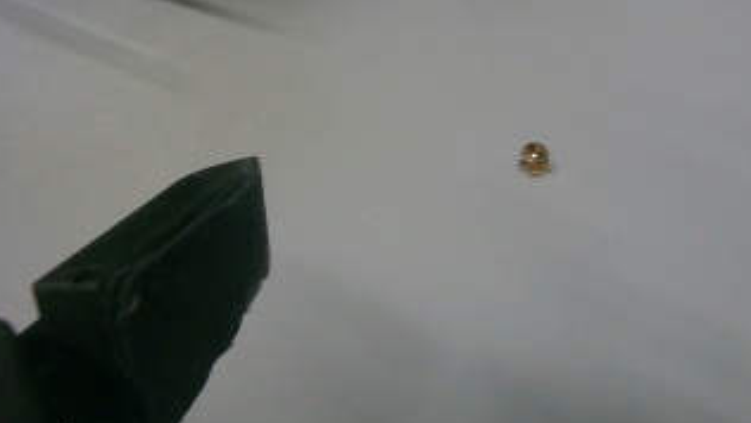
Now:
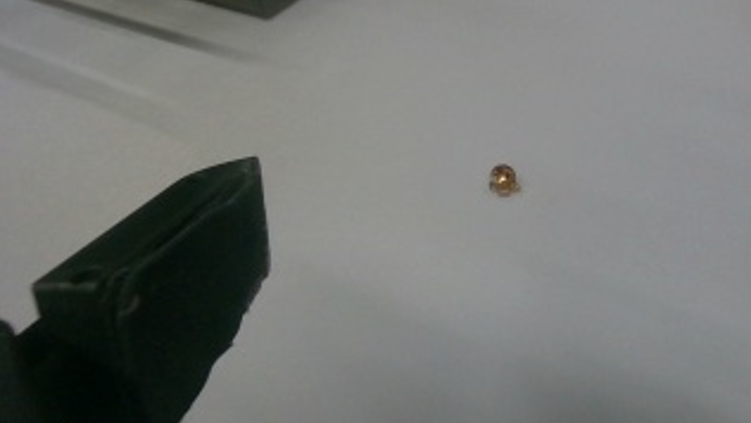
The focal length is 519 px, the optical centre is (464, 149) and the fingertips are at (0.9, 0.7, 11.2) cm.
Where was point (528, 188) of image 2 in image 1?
[560, 170]
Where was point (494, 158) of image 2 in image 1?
[523, 137]
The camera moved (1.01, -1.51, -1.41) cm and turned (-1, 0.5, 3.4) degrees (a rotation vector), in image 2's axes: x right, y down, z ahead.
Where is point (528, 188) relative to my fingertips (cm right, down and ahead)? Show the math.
In image 1: (560, 170)
Lens distortion: small
Without the rotation = (560, 170) rotated by (1, -0.5, -3.4) degrees = (556, 155)
Shift in y = 155 - 188 = -33 px
Pixels from centre = 155 - 149 = 6 px
Depth = (focal length × move down - pixels from centre × move ahead) / shift = (519 × (-1.51) - 6 × (-1.41)) / (-33) = (-783.69 - (-8.46)) / (-33) = -775.23 / (-33) = 23.5 cm
Right of the camera = (x - centre x) × depth / focal length = (528 - 464) × 23.5 / 519 = 2.9 cm
Down from the camera = (y - centre y) × depth / focal length = (188 - 149) × 23.5 / 519 = 1.8 cm
Offset = (right, down, depth) - fingertips = (2.9, 1.8, 23.5) - (0.9, 0.7, 11.2) = (2.0, 1.1, 12.3) cm
Would closing now pinch that exact spot? no
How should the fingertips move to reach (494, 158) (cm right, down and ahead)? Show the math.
In image 1: (523, 137)
Lens distortion: small
Without the rotation = (523, 137) rotated by (1, -0.5, -3.4) degrees = (517, 125)
Shift in y = 125 - 158 = -33 px
Pixels from centre = 125 - 149 = -24 px
Depth = (focal length × move down - pixels from centre × move ahead) / shift = (519 × (-1.51) - (-24) × (-1.41)) / (-33) = (-783.69 - 33.84) / (-33) = -817.53 / (-33) = 24.8 cm
Right of the camera = (x - centre x) × depth / focal length = (494 - 464) × 24.8 / 519 = 1.4 cm
Down from the camera = (y - centre y) × depth / focal length = (158 - 149) × 24.8 / 519 = 0.4 cm
Offset = (right, down, depth) - fingertips = (1.4, 0.4, 24.8) - (0.9, 0.7, 11.2) = (0.5, -0.3, 13.6) cm
Would closing now pinch that exact spot? no
